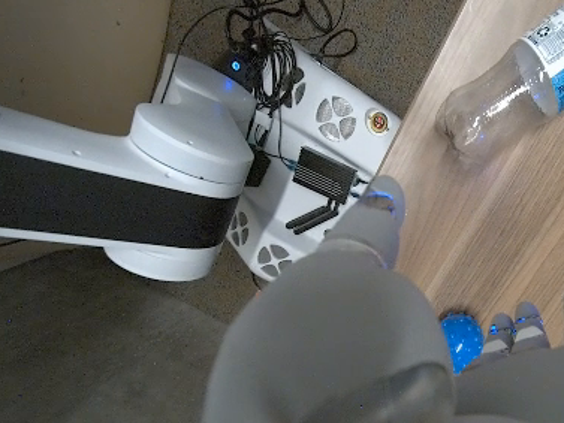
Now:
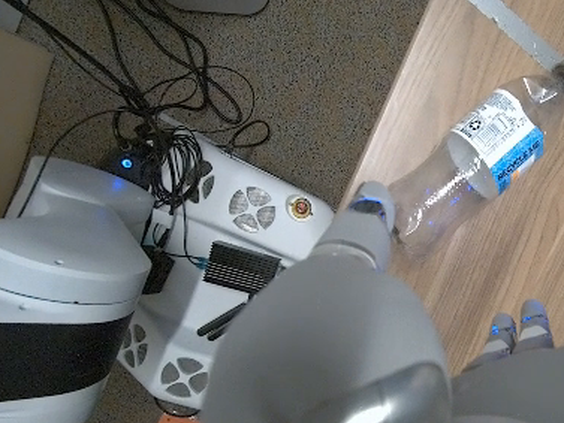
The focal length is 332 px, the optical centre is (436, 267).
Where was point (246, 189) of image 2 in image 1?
[331, 98]
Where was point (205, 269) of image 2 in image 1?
[294, 171]
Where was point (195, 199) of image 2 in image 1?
[288, 104]
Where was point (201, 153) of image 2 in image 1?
[295, 60]
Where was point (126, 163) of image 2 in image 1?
[235, 66]
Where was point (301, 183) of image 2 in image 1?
[381, 98]
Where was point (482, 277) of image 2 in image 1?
[533, 199]
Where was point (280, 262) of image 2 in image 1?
[356, 173]
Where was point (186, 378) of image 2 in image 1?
[276, 262]
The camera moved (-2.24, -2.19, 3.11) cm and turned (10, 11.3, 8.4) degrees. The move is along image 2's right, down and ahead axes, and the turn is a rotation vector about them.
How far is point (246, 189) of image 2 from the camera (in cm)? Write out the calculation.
Match in image 1: (331, 98)
Lens distortion: small, but non-square pixels can throw off triangulation
Estimated depth ≈ 76.2 cm
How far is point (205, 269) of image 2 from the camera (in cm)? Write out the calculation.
Match in image 1: (294, 171)
Lens distortion: small, but non-square pixels can throw off triangulation
Estimated depth ≈ 78.1 cm
